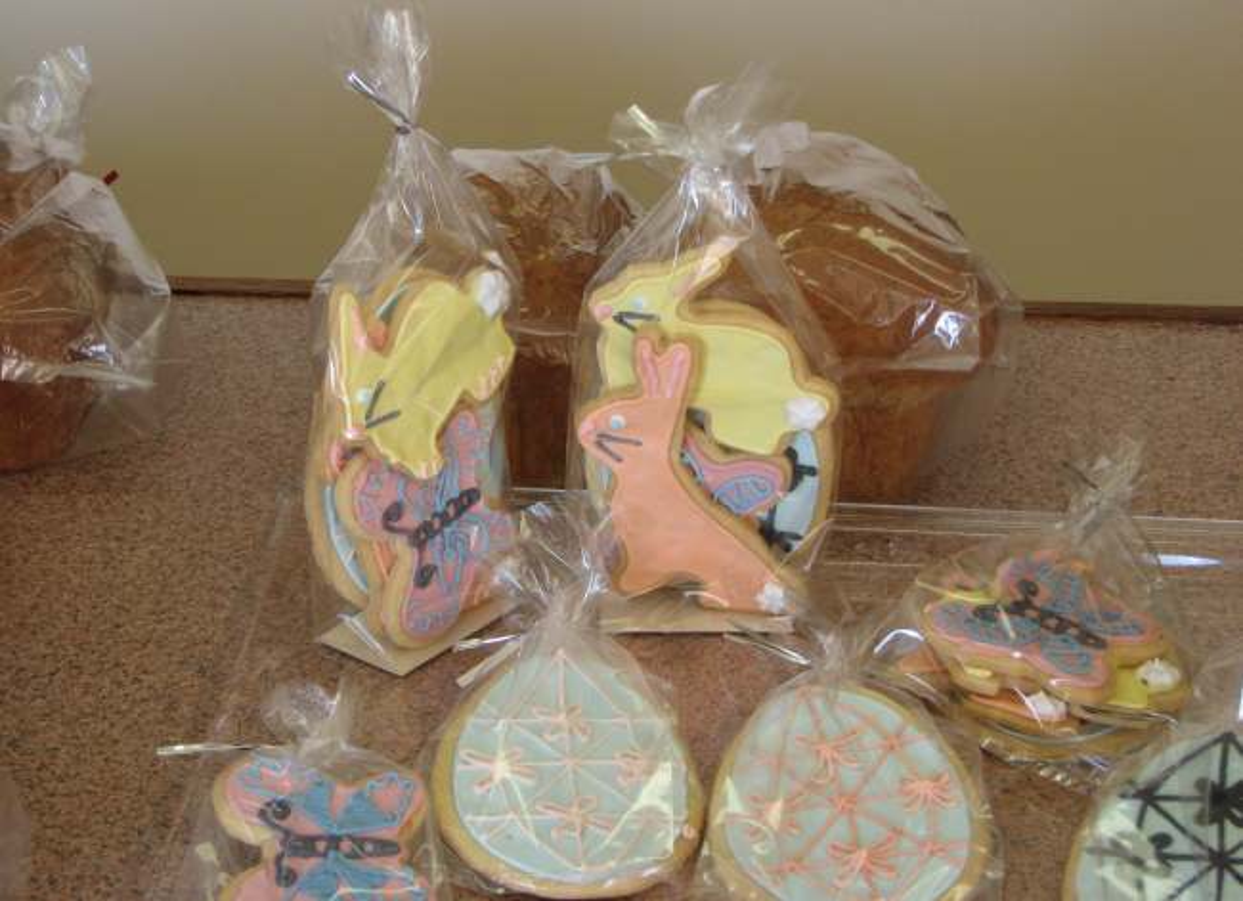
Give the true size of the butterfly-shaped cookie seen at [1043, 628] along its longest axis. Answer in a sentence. The true length of the butterfly-shaped cookie seen at [1043, 628], not its pixel size, is 3.6 inches.
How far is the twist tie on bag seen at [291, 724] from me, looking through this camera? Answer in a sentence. In camera coordinates, the twist tie on bag seen at [291, 724] has a depth of 29.7 inches.
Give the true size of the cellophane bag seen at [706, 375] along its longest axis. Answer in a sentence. The real-world length of the cellophane bag seen at [706, 375] comes to approximately 7.7 inches.
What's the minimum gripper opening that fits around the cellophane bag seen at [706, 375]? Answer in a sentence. The true width of the cellophane bag seen at [706, 375] is 3.8 inches.
